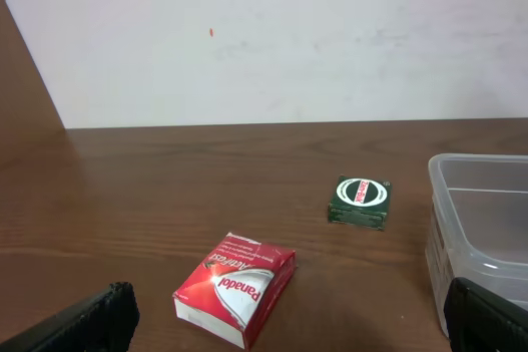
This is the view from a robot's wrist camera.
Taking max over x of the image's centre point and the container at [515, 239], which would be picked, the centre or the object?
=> the object
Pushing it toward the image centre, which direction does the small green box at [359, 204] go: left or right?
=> left
